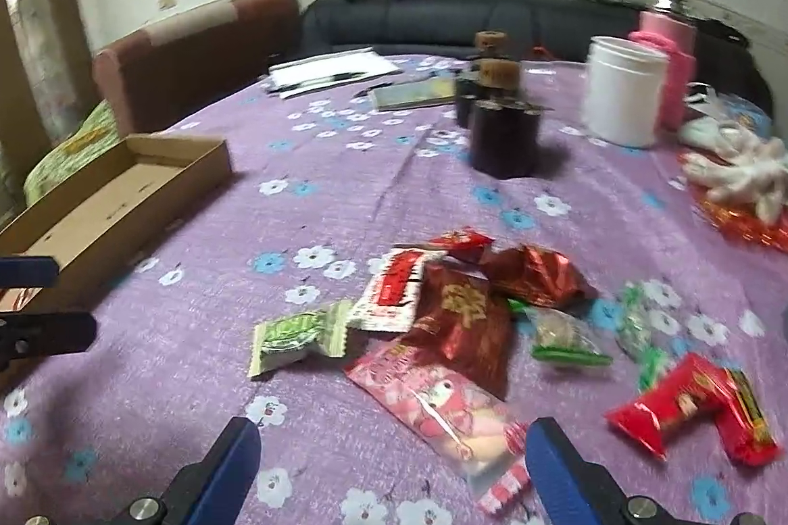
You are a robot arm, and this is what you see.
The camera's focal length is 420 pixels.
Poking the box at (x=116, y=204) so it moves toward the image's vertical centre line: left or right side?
Left.
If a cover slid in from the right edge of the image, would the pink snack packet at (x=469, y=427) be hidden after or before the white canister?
After.
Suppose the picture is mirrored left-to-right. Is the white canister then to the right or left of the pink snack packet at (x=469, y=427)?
Left.
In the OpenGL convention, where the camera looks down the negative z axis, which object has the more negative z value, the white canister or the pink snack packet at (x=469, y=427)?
The white canister.
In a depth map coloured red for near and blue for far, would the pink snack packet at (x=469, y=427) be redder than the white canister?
Yes.
